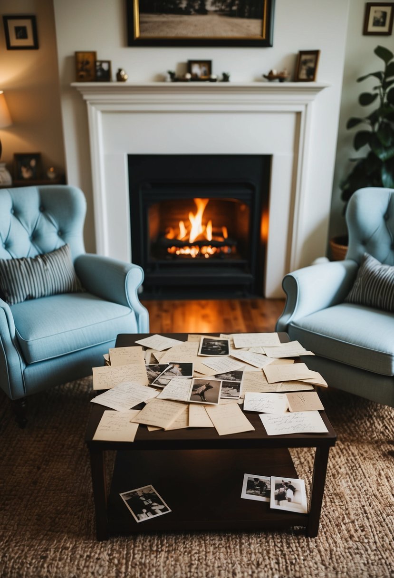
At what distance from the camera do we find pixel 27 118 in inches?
139

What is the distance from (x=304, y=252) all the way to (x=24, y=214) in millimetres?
1926

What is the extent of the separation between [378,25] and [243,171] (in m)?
1.35

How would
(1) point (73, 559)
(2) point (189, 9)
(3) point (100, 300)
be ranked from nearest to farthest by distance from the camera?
(1) point (73, 559) → (3) point (100, 300) → (2) point (189, 9)

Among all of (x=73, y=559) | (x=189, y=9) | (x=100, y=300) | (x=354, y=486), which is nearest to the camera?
(x=73, y=559)

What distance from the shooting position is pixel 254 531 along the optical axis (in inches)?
63.2

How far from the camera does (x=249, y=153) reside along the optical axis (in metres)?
3.30

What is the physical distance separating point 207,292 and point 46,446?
192 centimetres

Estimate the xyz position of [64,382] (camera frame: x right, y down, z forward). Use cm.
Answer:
(-58, 41, 214)

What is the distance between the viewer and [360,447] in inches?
79.6

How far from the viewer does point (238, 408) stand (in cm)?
155

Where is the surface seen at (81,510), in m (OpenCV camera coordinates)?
(-0.40, 0.76, 1.69)

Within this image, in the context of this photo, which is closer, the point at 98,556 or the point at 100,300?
the point at 98,556

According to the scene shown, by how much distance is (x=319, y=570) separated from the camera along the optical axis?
147cm

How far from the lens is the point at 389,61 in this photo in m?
3.40

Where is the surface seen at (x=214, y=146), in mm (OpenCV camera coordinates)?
(114, -950, 3279)

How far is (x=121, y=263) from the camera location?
2412 mm

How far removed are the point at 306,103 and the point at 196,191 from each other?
3.01 ft

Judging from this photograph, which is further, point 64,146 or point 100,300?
point 64,146

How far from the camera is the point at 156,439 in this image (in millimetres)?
1405

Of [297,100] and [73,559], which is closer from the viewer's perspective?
[73,559]

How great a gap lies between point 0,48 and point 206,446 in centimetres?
319

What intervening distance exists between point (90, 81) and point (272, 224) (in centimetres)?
152
